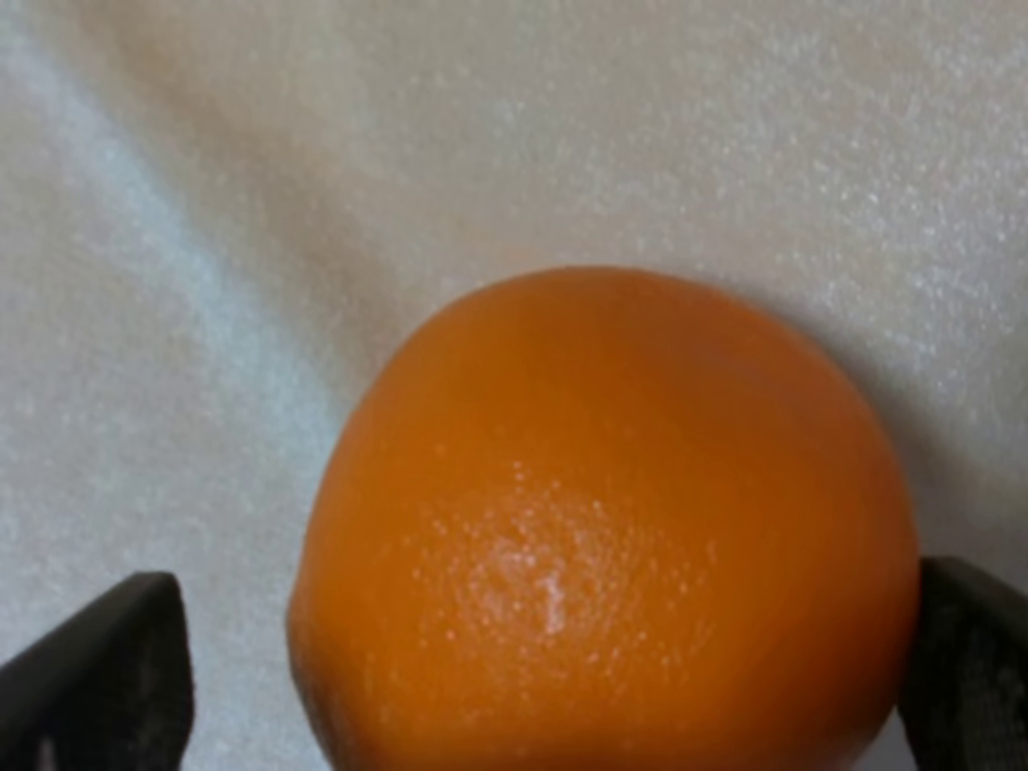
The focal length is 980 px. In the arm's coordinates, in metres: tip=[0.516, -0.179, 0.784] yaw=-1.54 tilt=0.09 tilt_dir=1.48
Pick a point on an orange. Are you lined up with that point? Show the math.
Orange: pixel (612, 530)
Where the gripper would land: (548, 454)
Offset right in the image ≈ 0.007 m
Offset up in the image ≈ 0.024 m (measured parallel to the ground, though from here the point appears below the landing spot)
Image right, in the arm's axes = (cos(yaw), sin(yaw)) = (cos(-1.54), sin(-1.54)) = (0.031, -1.000)
Image up, in the arm's axes = (-sin(yaw), cos(yaw)) = (1.000, 0.031)
Move = offset right × image right + offset up × image up = 0.007 × (0.031, -1.000) + 0.024 × (1.000, 0.031) = (0.024, -0.006) m
New position = tip + move = (0.516, -0.179) + (0.024, -0.006) = (0.540, -0.185) m
Length of the move = √(0.024² + (-0.006)²) = 0.025 m
Lined up (within 0.02 m)? 0.025 ≥ 0.02, so no
